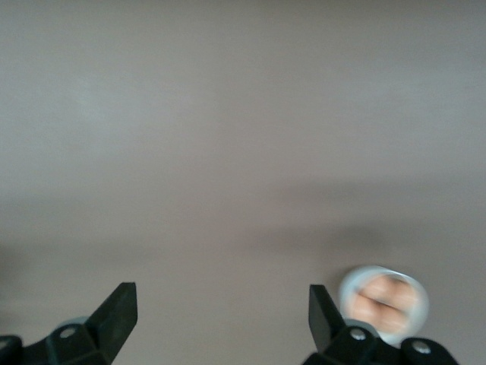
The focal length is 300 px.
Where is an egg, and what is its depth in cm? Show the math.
Pixel: (393, 321)
Endpoints: (391, 332), (395, 308)
Size in pixels = sqrt((395 - 391)^2 + (332 - 308)^2) = 24 px
True size ≈ 3.7 cm
Distance from the camera = focal length * true size / size in pixels = 300 * 3.7 / 24 = 46.2 cm
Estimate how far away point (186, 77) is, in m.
0.427
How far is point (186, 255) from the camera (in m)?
0.469
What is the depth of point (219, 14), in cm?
41.5
